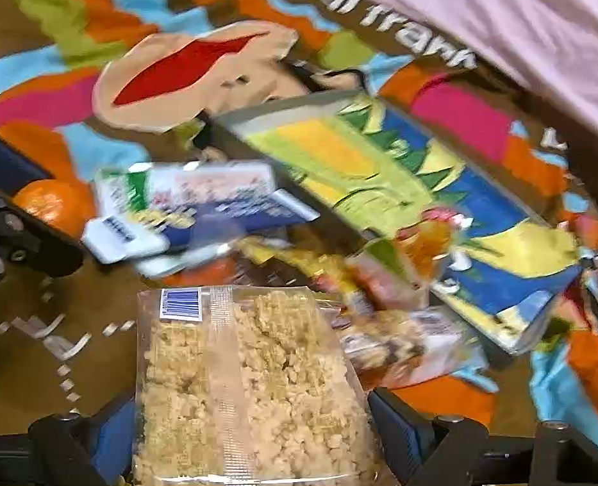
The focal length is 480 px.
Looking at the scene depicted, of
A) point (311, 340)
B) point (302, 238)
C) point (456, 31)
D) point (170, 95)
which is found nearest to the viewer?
point (311, 340)

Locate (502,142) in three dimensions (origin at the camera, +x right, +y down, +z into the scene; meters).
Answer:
(0.282, -0.142, 0.614)

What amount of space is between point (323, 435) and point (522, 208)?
0.483 metres

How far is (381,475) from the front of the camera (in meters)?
0.112

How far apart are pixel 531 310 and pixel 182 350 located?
364 millimetres

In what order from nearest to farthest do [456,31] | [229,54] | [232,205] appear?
1. [232,205]
2. [229,54]
3. [456,31]

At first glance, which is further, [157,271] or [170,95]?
[170,95]

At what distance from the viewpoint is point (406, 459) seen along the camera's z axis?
3.90 inches

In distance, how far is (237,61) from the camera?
1.802ft

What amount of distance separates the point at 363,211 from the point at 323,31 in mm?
339

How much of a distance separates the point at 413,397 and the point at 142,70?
41.9 cm

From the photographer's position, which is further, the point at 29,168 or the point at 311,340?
the point at 29,168

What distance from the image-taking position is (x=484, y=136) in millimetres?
614

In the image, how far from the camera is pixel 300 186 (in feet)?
1.308

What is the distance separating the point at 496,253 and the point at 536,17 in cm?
46.2

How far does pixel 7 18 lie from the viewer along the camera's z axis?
36.8 cm

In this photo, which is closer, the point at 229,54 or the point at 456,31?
the point at 229,54

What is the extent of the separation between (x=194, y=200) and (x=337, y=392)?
0.228 metres

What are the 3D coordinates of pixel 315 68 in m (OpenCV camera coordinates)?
(0.024, -0.229, 0.601)

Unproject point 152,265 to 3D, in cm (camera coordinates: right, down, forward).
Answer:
(-8.1, 1.2, 25.7)

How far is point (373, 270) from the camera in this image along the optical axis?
1.002 ft

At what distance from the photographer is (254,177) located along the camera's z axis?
0.372 meters

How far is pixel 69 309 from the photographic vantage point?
21.7 centimetres
